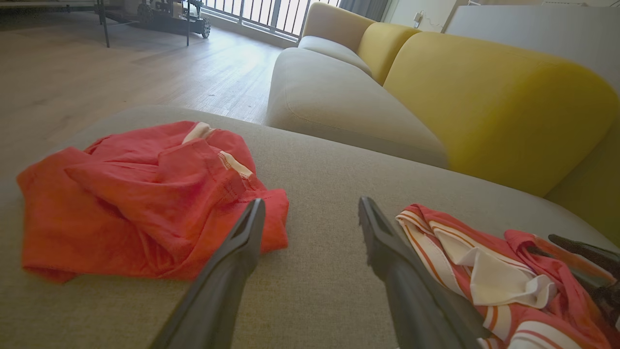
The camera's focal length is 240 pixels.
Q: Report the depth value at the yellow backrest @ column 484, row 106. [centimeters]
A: I'd say 71.4 cm.
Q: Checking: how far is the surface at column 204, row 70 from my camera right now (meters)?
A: Close to 1.715 m.
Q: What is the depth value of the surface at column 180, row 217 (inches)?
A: 7.1 in, roughly.
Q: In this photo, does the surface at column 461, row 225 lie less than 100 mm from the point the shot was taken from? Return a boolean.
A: false
